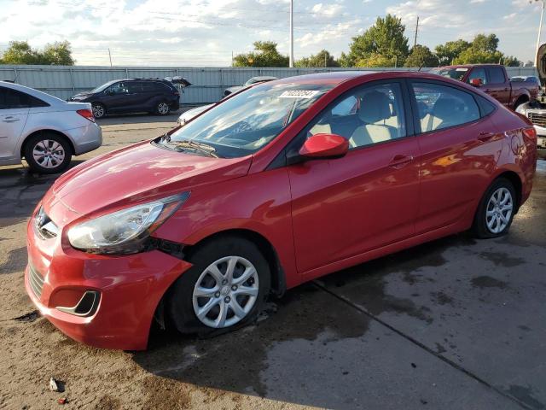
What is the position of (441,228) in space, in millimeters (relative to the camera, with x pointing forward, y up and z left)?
(3996, -201, -1446)

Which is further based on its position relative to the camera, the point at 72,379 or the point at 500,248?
the point at 500,248

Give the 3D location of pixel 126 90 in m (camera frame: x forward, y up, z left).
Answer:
(19.95, 4.88, 6.27)

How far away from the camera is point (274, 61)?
51000 millimetres

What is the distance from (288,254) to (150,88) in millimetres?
19341

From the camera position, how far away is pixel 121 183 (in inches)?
113

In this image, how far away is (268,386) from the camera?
97.6 inches

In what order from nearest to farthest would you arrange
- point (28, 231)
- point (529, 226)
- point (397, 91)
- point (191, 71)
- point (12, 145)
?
point (28, 231), point (397, 91), point (529, 226), point (12, 145), point (191, 71)

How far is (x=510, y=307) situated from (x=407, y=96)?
5.74 ft

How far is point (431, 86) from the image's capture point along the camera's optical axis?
395cm

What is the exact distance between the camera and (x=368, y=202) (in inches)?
131

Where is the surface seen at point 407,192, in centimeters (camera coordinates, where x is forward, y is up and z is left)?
(356, 9, -103)

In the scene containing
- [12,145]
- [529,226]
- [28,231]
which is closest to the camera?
[28,231]

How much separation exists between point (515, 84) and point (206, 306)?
49.1 ft

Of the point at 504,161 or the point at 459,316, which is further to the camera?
the point at 504,161

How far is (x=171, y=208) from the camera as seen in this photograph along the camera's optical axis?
260 cm

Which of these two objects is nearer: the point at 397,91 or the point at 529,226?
the point at 397,91

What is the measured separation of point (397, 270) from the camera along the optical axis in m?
3.88

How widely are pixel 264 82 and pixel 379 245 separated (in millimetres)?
1832

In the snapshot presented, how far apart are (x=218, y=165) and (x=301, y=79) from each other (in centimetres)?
142

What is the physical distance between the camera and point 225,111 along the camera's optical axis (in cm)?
391

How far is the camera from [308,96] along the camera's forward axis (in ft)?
11.2

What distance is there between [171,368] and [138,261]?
0.65m
